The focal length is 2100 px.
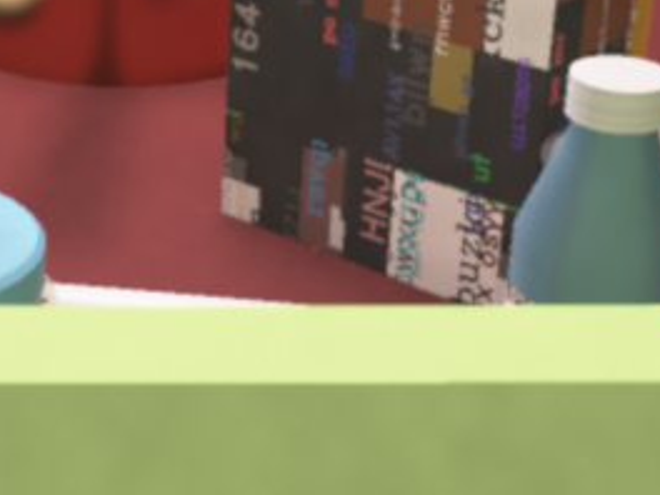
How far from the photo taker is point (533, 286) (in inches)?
25.20

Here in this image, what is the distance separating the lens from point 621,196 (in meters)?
0.62

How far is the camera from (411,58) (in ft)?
2.76

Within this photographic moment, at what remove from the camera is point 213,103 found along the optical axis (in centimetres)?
105.3

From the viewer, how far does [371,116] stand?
86.3cm

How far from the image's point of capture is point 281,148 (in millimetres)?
899

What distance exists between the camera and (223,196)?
929mm

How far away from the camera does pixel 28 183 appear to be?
951 mm
